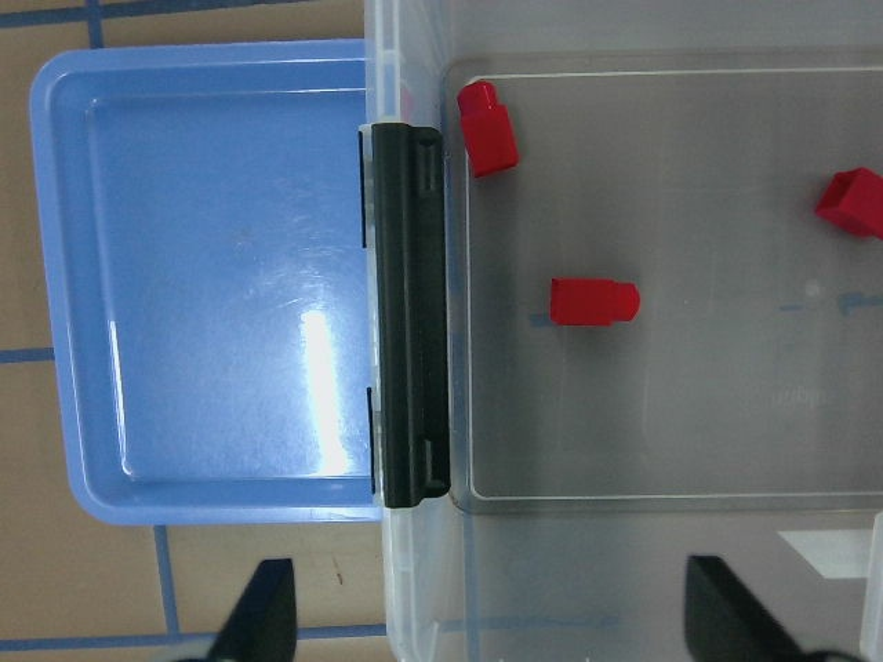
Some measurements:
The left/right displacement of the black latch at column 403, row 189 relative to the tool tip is 0.03 metres to the left.
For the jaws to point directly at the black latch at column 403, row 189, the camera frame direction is up.
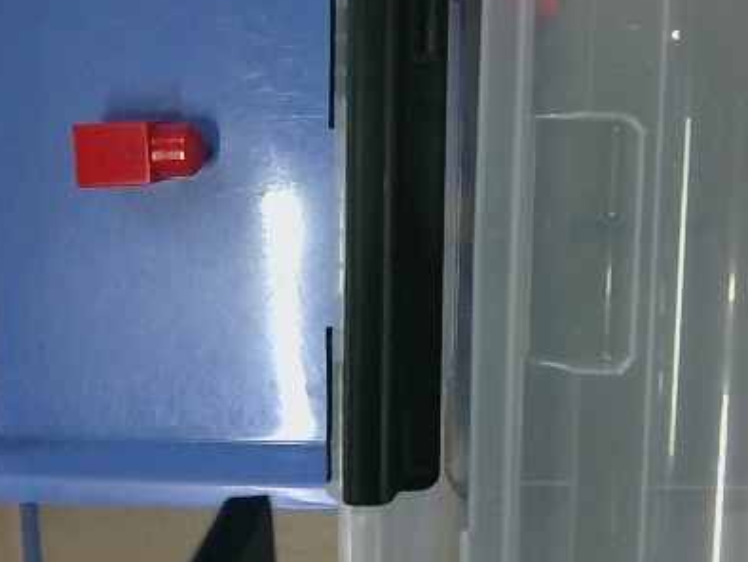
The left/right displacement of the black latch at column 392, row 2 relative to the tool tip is 0.04 metres to the left.
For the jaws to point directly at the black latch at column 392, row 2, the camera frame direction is up.
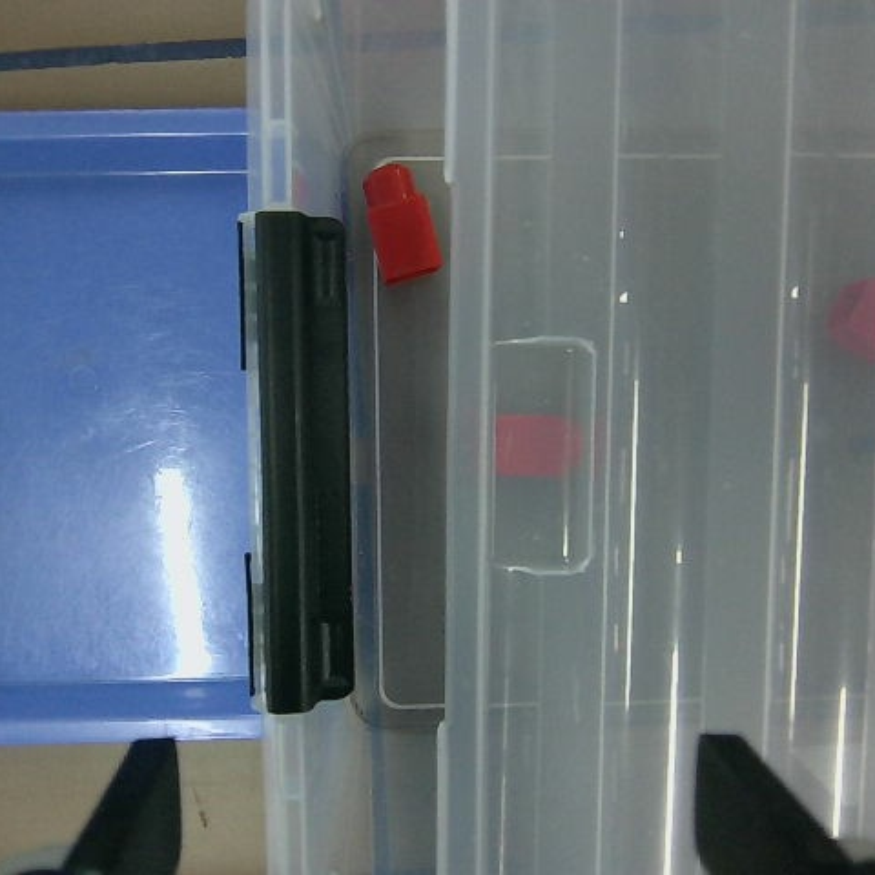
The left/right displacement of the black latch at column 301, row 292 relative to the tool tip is 0.04 metres to the left.
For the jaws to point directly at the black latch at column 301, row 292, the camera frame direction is up.
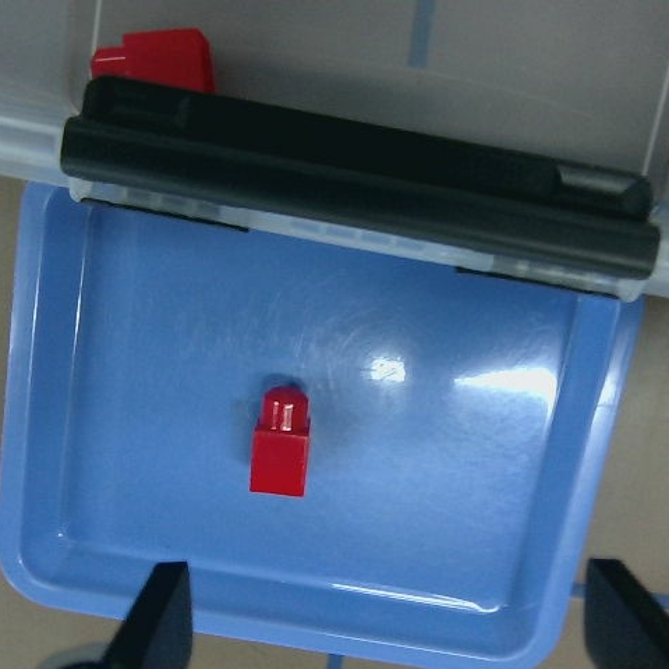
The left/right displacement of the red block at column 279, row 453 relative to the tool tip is 0.05 metres to the left.
